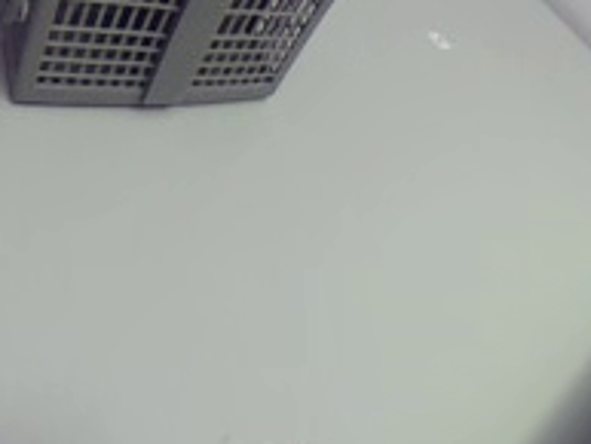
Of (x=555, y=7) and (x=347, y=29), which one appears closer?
(x=347, y=29)

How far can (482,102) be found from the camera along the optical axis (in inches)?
19.26

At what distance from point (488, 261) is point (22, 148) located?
250 mm

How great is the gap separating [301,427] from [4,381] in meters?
0.115

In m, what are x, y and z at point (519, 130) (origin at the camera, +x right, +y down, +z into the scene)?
(0.162, -0.070, 0.490)

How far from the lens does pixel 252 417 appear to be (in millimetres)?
256

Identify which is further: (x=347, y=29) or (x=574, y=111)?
(x=574, y=111)

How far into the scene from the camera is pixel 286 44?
0.342 meters

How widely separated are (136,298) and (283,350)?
0.209 ft

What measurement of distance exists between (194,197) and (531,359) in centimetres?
19.0

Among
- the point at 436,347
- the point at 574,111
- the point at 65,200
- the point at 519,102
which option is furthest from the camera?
the point at 574,111

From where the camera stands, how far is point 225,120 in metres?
0.353

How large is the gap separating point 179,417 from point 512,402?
0.167m

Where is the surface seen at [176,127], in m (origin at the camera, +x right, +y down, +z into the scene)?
(-0.059, -0.046, 0.335)

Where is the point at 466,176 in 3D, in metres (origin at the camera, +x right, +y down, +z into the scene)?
(0.105, -0.029, 0.420)

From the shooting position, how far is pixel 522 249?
400 millimetres

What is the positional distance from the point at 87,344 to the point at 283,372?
0.261 ft

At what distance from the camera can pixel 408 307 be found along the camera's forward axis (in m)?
0.328

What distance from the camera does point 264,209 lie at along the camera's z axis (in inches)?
12.85

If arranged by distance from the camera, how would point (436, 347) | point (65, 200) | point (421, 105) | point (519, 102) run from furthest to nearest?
point (519, 102)
point (421, 105)
point (436, 347)
point (65, 200)

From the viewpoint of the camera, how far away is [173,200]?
306 mm

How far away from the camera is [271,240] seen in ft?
1.042

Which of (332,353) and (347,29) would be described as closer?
(332,353)
